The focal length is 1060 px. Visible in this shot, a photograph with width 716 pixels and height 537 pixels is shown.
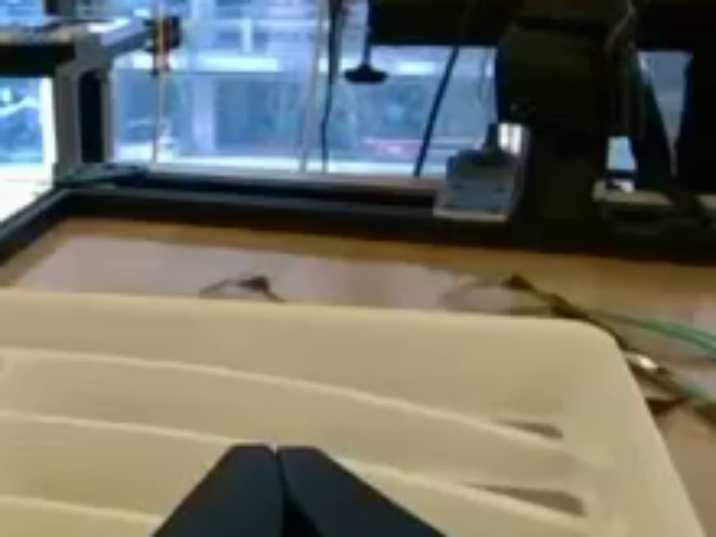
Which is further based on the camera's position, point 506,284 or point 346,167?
point 346,167

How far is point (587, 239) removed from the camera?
75.8 centimetres

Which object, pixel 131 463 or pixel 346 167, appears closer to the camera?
pixel 131 463

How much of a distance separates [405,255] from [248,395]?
0.29 m

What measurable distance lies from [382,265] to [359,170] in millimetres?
188

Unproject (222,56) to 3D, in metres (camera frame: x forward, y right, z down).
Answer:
(3.195, -0.417, -0.638)

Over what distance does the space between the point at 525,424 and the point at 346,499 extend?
0.43m

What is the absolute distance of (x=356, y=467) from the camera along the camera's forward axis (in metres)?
0.45

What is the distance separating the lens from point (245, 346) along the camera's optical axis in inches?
20.75

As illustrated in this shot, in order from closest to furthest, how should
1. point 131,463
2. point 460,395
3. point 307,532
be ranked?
point 307,532 < point 131,463 < point 460,395

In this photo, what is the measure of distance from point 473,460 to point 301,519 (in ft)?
1.25

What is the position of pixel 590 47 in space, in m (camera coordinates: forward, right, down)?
(0.697, 0.139, -0.136)

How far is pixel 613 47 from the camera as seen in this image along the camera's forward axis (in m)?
0.70

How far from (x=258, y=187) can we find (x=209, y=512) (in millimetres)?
757

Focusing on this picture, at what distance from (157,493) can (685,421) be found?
260mm

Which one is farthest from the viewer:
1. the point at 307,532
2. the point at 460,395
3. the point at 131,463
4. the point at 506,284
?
the point at 506,284

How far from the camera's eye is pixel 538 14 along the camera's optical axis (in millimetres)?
710

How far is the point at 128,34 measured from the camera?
2.63 metres

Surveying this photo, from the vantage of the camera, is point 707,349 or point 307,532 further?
point 707,349

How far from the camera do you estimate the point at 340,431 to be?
0.47 metres

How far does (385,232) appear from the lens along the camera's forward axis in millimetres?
779

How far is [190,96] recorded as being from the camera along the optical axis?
323.4 cm

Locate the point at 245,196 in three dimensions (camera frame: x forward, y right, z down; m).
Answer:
(0.813, -0.089, -0.055)
